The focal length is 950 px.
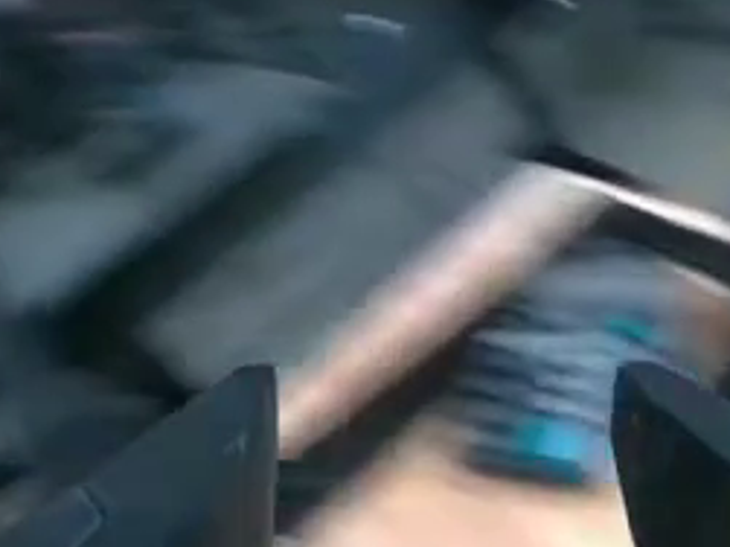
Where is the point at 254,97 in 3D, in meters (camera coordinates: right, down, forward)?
(-0.130, -0.208, 1.104)

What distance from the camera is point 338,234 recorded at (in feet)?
9.809

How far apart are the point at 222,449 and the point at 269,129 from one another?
0.902 m

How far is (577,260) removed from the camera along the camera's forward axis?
611mm

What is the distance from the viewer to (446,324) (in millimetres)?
703

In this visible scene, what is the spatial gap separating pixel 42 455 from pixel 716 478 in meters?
0.533

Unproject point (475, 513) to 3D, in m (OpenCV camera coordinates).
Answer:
(0.063, 0.136, 0.543)

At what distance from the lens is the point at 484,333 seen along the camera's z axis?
0.663 metres

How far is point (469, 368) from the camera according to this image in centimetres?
63.7

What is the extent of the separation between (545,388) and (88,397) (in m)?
0.279

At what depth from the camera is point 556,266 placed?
62.4cm

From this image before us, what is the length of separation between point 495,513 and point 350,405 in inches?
7.17

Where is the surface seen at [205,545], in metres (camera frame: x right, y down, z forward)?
(-0.013, 0.021, 0.075)

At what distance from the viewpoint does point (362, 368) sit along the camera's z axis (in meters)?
0.725

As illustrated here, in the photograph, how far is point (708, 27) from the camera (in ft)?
10.049

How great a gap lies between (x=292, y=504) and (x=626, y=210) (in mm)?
309

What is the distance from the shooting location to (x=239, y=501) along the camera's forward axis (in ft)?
0.276
